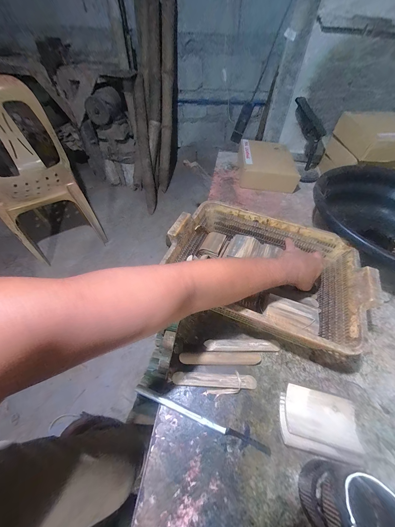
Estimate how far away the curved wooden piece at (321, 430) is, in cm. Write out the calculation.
Edge pixels: (279, 421), (362, 445)
Actual size across the line of sight ≈ 14.6 cm
Apparent size = √((362 − 279)² + (445 − 421)²) = 86 px
Focal length ≈ 200 px
Distance from the camera = focal length × actual size ÷ apparent size = 200 × 14.6 ÷ 86 = 34.0 cm
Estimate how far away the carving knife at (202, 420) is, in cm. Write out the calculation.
Edge pixels: (135, 388), (270, 453)
Actual size across the line of sight ≈ 25.7 cm
Apparent size = √((270 − 135)² + (453 − 388)²) = 150 px
Distance from the camera = focal length × actual size ÷ apparent size = 200 × 25.7 ÷ 150 = 34.3 cm
